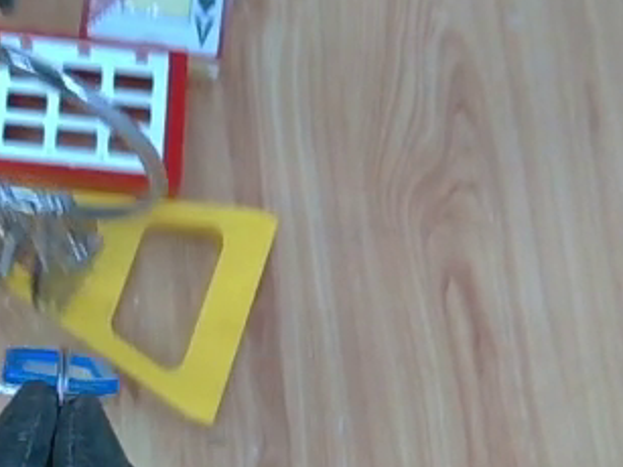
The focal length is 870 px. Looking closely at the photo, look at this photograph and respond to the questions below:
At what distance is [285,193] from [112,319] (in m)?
0.100

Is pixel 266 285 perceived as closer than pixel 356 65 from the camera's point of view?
Yes

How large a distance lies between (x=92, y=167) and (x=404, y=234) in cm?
15.2

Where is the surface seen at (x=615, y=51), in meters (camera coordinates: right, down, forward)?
(0.146, -0.089, 0.492)

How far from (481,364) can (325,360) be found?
7.3 cm

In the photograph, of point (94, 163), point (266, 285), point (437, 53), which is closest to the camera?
point (94, 163)

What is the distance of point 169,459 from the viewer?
1.182 feet

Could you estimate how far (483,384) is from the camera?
1.368ft

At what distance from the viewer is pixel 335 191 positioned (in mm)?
420

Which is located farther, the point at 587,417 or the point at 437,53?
the point at 437,53

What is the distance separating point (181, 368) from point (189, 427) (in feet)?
0.093

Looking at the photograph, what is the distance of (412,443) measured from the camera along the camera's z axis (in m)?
0.398

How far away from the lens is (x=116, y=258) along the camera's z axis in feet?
1.187

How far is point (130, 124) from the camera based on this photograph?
0.358 metres

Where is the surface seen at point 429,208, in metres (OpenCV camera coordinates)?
(0.052, -0.011, 0.434)

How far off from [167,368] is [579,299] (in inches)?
7.80

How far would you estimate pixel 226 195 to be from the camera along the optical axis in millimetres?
402

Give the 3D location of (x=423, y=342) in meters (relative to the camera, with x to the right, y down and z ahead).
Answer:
(0.048, 0.049, 0.413)

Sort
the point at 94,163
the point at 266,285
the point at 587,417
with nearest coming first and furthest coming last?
the point at 94,163 < the point at 266,285 < the point at 587,417

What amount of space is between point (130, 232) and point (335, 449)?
0.129m

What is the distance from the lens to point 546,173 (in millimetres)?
459

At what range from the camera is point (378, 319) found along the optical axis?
0.409 meters
